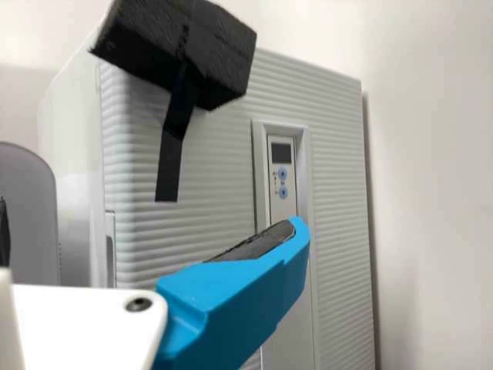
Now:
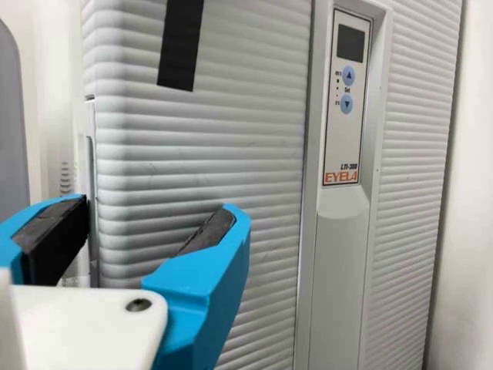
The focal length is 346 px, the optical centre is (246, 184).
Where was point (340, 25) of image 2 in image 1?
[272, 143]
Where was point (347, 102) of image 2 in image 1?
[283, 191]
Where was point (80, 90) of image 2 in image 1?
[102, 206]
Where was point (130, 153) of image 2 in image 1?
[138, 247]
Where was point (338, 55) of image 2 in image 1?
[273, 162]
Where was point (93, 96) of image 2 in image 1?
[113, 211]
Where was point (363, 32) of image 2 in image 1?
[289, 144]
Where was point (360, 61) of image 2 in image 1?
[290, 163]
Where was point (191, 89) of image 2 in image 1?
[176, 200]
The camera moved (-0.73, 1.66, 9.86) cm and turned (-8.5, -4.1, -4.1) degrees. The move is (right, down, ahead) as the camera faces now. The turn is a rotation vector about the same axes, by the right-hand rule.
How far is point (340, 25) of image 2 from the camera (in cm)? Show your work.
Same point in image 1: (272, 143)
Lens distortion: small
With the camera's turn undone = (272, 143) rotated by (8.5, 4.1, 4.1) degrees = (303, 92)
Shift in y = 92 − 25 = 67 px
Pixels from centre = 92 − 184 = -92 px
Depth = (focal length × move down − pixels from centre × move ahead) ÷ shift = (346 × 1.66 − (-92) × 9.86) ÷ 67 = (574.36 − (-907.12)) ÷ 67 = 1481.48 ÷ 67 = 22.1 cm
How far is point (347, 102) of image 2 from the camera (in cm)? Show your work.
Same point in image 1: (283, 191)
Lens distortion: small
With the camera's turn undone = (283, 191) rotated by (8.5, 4.1, 4.1) degrees = (310, 143)
Shift in y = 143 − 102 = 41 px
Pixels from centre = 143 − 184 = -41 px
Depth = (focal length × move down − pixels from centre × move ahead) ÷ shift = (346 × 1.66 − (-41) × 9.86) ÷ 41 = (574.36 − (-404.26)) ÷ 41 = 978.62 ÷ 41 = 23.9 cm
